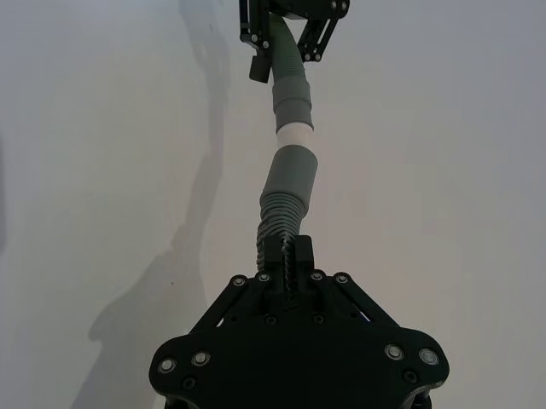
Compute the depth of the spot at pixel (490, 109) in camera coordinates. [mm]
The distance from the camera to the spot at pixel (490, 109) is 496 mm.
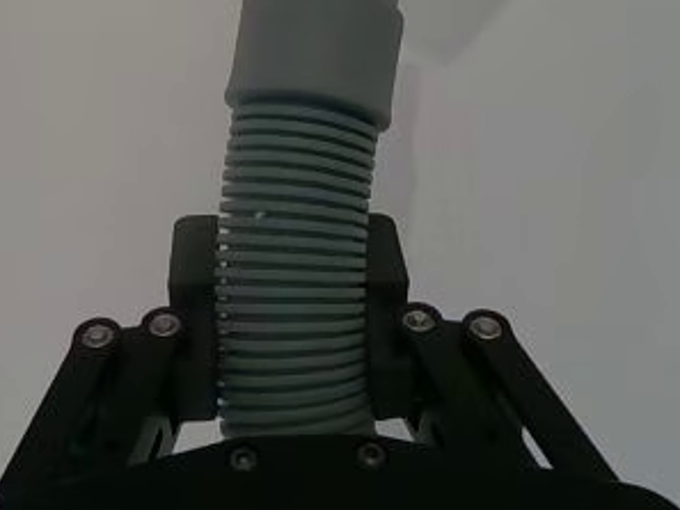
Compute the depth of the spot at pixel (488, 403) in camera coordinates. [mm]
The distance from the camera to the spot at pixel (488, 403) is 145 mm.
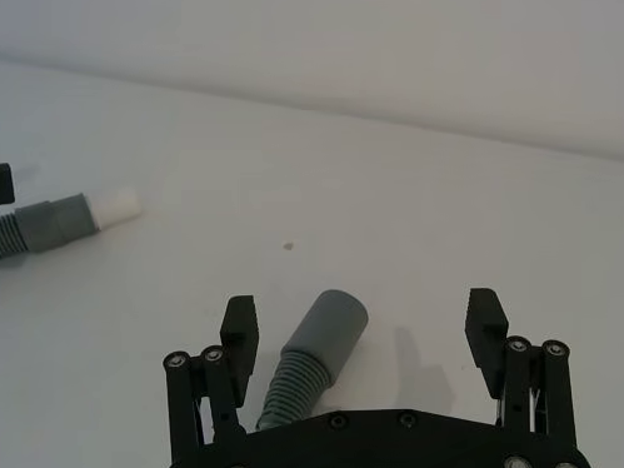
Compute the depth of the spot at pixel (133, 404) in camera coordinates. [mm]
The distance from the camera to the spot at pixel (133, 404) is 255 mm.
